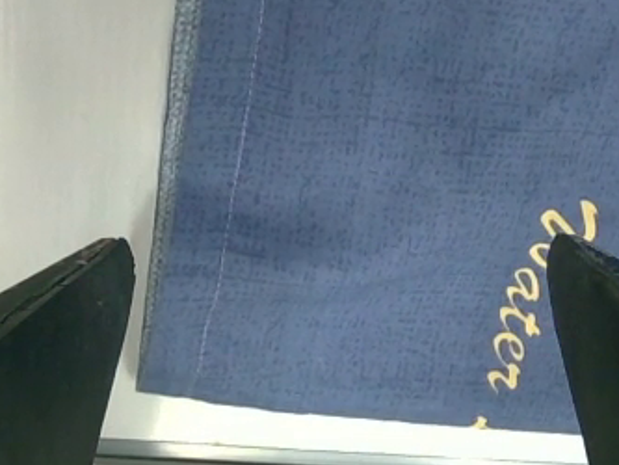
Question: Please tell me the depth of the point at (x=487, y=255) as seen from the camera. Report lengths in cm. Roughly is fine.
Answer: 28 centimeters from the camera.

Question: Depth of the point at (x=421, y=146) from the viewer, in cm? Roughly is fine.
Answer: The point at (x=421, y=146) sits about 25 centimeters away.

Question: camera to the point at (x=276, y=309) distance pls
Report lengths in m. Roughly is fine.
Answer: It's roughly 0.27 meters from the lens.

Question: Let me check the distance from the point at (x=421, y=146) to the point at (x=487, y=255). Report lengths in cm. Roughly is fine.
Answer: Straight line: 5 centimeters.

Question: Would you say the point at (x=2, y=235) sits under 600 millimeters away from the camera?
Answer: yes

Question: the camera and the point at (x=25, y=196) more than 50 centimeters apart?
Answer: no

